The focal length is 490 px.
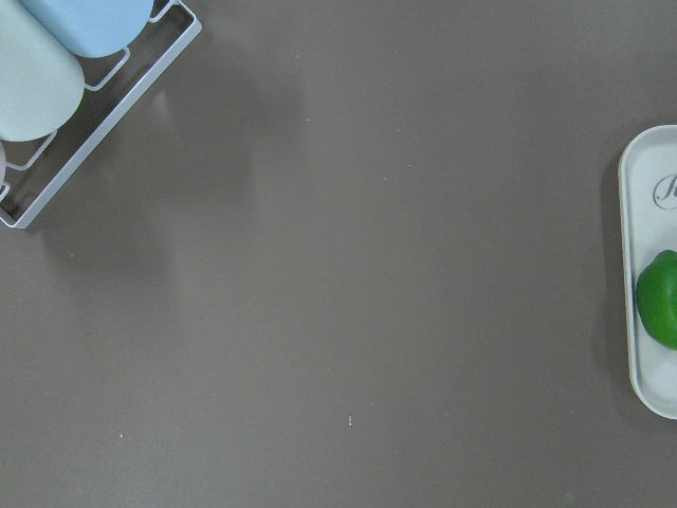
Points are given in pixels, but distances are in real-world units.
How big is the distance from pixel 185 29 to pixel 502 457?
1.397ft

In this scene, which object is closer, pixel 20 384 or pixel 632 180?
pixel 632 180

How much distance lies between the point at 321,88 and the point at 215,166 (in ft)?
0.349

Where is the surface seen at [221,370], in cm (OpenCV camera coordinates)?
(-9.4, 9.2, 39.6)

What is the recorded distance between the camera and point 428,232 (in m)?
0.389

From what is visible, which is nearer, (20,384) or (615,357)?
(615,357)

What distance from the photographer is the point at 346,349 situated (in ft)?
1.280

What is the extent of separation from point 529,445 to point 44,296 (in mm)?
407

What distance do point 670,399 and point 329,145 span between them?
0.328 m

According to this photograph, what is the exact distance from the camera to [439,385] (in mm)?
386

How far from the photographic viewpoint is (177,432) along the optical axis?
39.6 centimetres

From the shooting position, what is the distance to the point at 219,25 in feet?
1.320

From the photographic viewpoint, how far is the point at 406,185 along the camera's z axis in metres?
0.391

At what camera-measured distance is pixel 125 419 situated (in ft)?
1.309

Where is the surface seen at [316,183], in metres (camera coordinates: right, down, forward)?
(-0.018, -0.059, 0.395)

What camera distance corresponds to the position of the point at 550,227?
15.11 inches

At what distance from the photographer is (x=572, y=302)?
1.252ft

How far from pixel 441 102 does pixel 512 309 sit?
173mm

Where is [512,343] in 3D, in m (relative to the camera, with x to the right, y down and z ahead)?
(0.135, 0.067, 0.383)

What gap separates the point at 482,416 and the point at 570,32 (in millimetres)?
309
